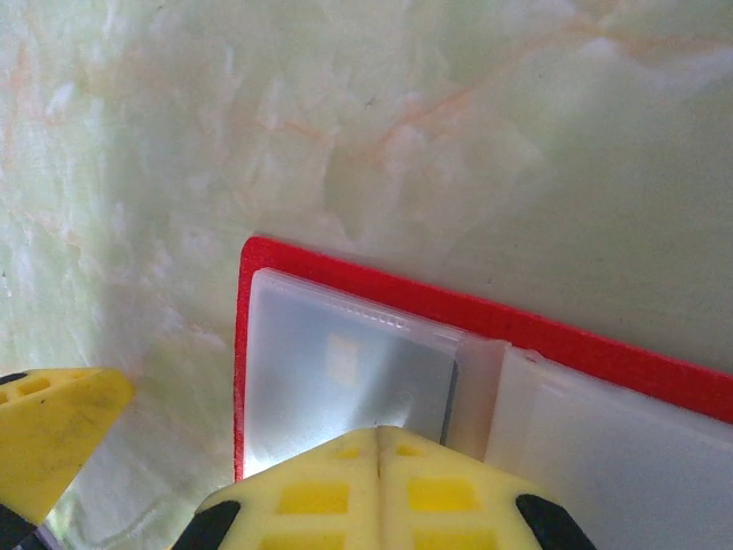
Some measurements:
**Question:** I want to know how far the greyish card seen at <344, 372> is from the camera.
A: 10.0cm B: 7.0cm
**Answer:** A

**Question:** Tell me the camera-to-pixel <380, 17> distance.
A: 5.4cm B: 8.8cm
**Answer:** B

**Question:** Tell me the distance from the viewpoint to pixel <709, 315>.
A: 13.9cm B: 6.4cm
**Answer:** B

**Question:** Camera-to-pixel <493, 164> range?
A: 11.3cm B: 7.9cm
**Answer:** B

